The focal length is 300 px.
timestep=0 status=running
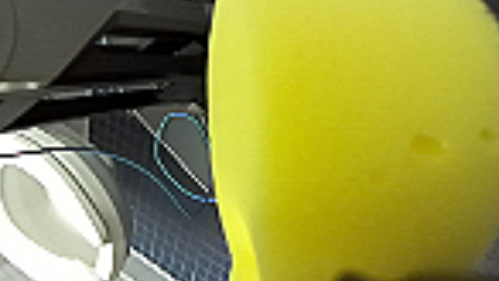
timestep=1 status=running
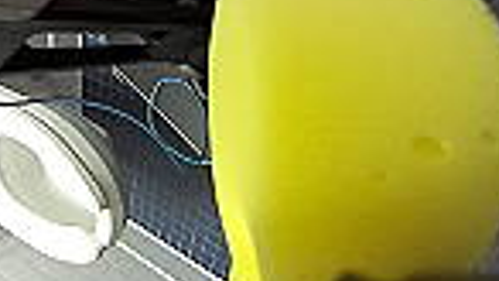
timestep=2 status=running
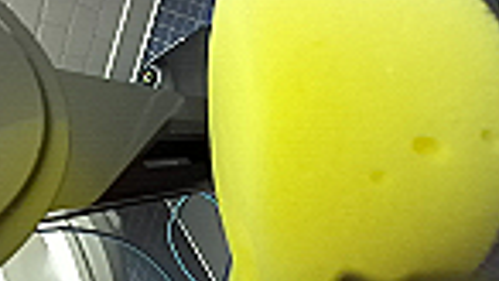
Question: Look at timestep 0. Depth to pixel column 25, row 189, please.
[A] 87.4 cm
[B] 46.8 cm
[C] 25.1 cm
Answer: A

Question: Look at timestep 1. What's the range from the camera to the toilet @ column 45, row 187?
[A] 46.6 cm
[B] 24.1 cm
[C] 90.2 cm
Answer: C

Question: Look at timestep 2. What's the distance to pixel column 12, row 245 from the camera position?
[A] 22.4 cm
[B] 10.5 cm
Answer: B

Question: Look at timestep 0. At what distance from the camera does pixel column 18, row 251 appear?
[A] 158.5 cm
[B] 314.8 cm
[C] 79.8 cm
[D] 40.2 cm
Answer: C

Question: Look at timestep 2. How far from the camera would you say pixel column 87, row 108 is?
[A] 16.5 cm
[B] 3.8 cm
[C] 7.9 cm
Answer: A

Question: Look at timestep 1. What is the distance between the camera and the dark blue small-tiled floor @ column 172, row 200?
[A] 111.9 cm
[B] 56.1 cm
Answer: A

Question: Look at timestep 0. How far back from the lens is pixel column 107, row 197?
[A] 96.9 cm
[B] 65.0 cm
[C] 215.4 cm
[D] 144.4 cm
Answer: B

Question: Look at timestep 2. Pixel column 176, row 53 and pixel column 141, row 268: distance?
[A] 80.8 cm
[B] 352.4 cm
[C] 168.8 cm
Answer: A

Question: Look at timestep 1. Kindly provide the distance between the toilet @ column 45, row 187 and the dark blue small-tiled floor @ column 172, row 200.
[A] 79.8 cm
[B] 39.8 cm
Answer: B

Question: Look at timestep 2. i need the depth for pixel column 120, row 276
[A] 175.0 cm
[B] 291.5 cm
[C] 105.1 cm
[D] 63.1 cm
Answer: D

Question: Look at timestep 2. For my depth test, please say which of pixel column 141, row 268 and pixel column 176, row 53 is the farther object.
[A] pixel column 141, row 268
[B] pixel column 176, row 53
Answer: A

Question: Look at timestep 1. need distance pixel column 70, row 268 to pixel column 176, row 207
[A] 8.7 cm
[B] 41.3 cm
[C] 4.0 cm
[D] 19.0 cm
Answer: B

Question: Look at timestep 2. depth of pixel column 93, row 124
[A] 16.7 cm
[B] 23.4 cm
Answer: A

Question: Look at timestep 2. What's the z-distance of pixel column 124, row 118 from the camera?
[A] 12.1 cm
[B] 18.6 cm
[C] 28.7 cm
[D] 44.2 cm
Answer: B

